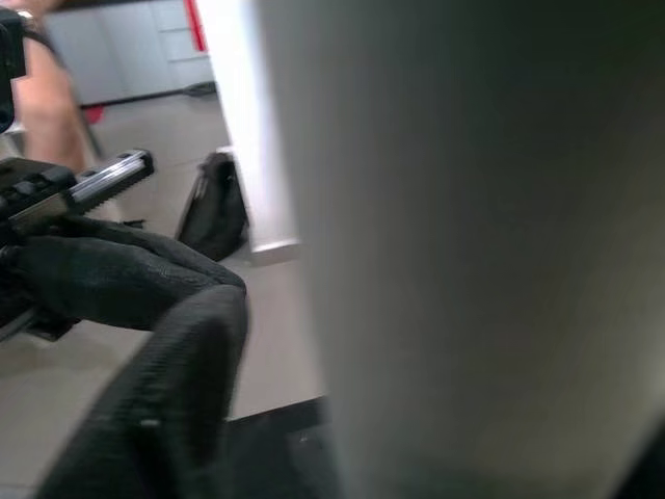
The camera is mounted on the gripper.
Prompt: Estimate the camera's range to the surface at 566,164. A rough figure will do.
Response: 8 cm

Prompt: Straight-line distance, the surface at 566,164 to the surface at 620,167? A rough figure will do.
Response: 1 cm

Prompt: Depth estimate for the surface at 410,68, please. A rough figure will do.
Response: 8 cm

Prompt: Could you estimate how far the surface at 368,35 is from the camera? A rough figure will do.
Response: 8 cm

